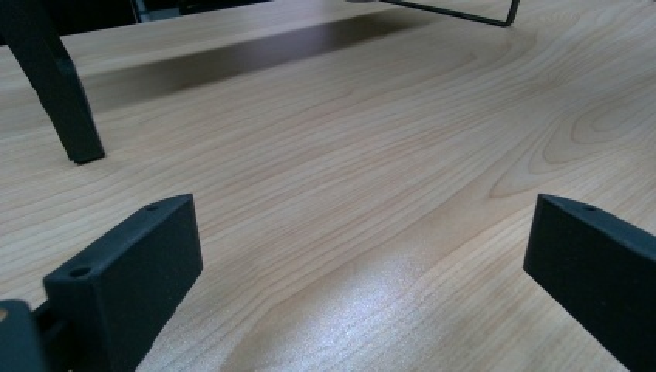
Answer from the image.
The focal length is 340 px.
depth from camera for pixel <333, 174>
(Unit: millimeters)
~248 millimeters
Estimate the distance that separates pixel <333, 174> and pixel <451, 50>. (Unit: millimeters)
~305 millimeters
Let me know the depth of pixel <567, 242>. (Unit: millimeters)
~83 millimeters
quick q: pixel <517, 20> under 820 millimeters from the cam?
Yep
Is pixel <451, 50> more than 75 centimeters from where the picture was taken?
Nope
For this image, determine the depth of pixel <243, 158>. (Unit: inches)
~10.5 inches
